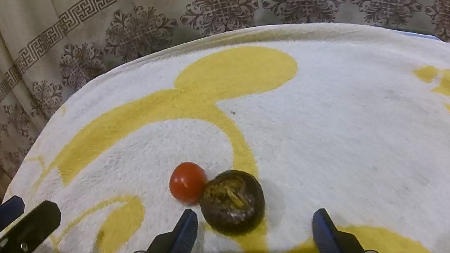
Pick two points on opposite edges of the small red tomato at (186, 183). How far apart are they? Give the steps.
Real span: about 2.7 cm
Edge pixels: (178, 201), (197, 164)
Span in pixels = sqrt((197 - 178)^2 + (201 - 164)^2) = 42 px
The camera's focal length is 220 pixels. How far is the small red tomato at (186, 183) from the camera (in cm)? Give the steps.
Distance from the camera = focal length * real span / span in pixels = 220 * 2.7 / 42 = 14.1 cm
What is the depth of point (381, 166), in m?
0.132
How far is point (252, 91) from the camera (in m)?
0.210
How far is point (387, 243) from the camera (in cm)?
10.2
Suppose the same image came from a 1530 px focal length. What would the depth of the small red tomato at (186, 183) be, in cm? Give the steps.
Distance from the camera = focal length * real span / span in pixels = 1530 * 2.7 / 42 = 98.4 cm
